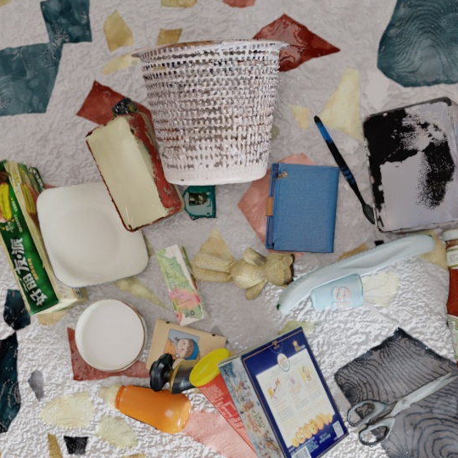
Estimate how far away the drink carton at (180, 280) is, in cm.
120.7
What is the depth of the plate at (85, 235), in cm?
121.5
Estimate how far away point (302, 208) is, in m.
1.16
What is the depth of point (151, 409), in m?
1.19
